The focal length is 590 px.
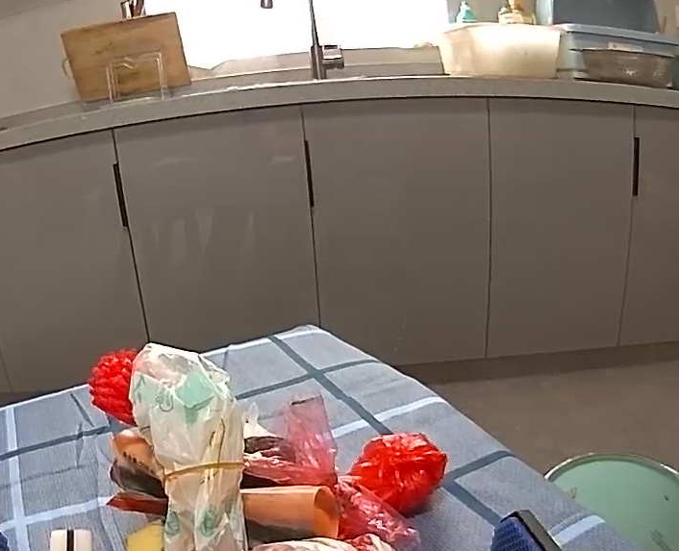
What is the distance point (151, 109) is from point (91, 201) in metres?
0.260

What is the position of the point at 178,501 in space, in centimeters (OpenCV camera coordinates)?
(-8.6, 12.2, 29.8)

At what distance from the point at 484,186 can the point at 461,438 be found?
0.970 meters

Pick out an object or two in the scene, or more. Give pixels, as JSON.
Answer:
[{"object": "red net ball", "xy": [397, 470]}, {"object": "rubber band", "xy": [193, 463]}]

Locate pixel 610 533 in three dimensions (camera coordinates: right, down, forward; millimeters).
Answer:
(198, 171, 361)

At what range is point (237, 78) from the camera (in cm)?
174.7

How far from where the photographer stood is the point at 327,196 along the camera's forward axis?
1343mm

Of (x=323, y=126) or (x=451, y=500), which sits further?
(x=323, y=126)

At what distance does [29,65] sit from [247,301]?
1.117m

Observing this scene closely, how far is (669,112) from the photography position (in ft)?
4.375

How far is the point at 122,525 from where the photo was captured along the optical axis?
15.40 inches

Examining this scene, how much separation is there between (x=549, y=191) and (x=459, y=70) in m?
0.370

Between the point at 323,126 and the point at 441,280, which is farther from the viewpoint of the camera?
the point at 441,280

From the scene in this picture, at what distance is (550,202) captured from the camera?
1388 mm

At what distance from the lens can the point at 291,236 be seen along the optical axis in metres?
1.366

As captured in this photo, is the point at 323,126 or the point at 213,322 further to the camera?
the point at 213,322

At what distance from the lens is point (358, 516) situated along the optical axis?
36.0cm

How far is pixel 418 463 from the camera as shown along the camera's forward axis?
40.6cm
